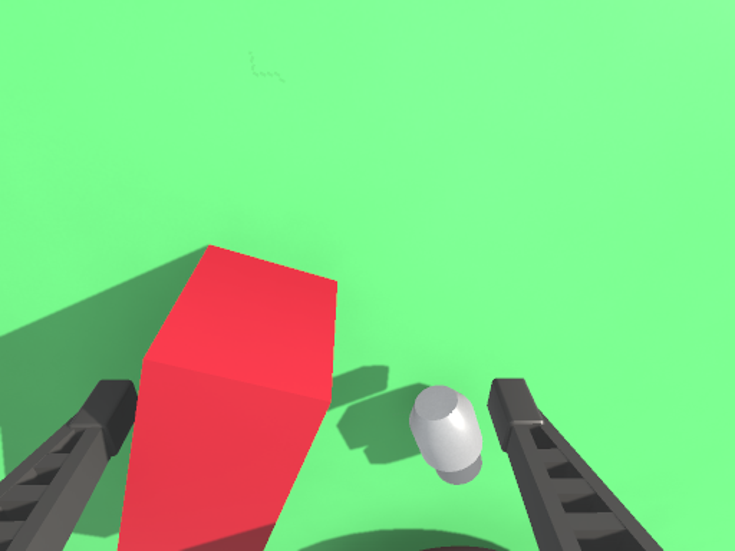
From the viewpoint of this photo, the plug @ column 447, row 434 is 138 millimeters away.
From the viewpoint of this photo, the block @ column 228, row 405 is 92 millimeters away.
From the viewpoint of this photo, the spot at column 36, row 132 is 107 millimeters away.
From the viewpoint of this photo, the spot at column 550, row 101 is 106 millimeters away.
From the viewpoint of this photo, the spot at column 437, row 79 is 103 millimeters away.
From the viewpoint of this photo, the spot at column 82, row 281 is 129 millimeters away.
